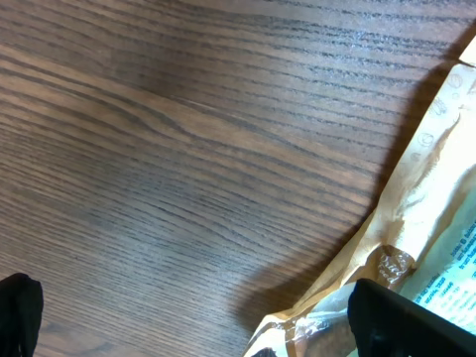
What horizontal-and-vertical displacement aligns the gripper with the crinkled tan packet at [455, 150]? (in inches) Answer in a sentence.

Slide 4.5 in to the right and 0.9 in up.

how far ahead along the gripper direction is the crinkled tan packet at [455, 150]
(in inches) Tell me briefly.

Estimated 2.3 in.

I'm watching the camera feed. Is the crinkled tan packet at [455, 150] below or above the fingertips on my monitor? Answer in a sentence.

In the photo, the crinkled tan packet at [455, 150] is above the fingertips.

